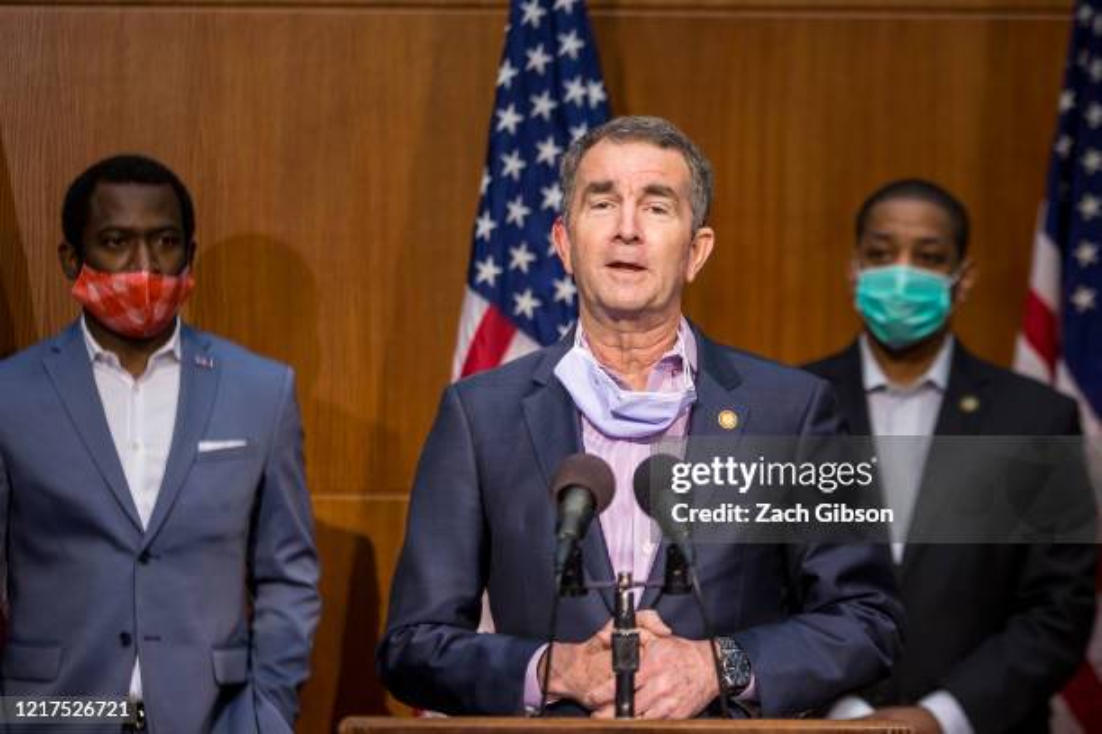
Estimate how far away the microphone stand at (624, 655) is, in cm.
434.0
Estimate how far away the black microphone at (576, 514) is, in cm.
434.8
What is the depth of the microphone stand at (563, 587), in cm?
439.1
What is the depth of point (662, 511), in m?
4.56
